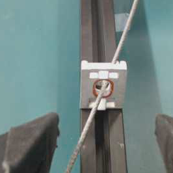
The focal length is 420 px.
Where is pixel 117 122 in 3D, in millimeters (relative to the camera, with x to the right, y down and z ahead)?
(14, 16, 188)

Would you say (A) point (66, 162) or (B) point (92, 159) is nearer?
(B) point (92, 159)

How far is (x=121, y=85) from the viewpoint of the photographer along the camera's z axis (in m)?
0.180

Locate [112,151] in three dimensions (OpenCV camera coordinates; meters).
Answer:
(0.011, 0.027, 0.177)

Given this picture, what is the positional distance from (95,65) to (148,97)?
0.081 meters

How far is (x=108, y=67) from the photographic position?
6.79 inches

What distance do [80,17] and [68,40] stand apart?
43mm

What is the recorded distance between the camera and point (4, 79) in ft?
0.830

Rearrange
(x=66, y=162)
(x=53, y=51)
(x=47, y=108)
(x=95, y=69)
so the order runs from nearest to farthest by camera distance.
(x=95, y=69), (x=66, y=162), (x=47, y=108), (x=53, y=51)

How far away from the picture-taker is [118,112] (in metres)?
0.192

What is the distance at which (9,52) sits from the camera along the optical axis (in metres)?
0.268

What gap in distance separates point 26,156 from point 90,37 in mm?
132

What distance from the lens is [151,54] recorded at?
0.885 ft

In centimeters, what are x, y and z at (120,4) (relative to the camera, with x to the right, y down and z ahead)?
(2.4, -5.8, 30.2)

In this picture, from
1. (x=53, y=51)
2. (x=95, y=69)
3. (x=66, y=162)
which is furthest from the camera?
(x=53, y=51)

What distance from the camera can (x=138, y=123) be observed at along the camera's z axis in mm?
234

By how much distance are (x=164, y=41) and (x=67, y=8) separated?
72 mm

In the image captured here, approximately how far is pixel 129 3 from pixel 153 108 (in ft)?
0.314

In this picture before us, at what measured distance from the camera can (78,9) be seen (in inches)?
11.68

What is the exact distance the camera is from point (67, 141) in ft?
0.736

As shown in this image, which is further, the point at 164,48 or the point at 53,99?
the point at 164,48

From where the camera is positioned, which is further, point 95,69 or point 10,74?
point 10,74

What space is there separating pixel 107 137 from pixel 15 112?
0.236 ft
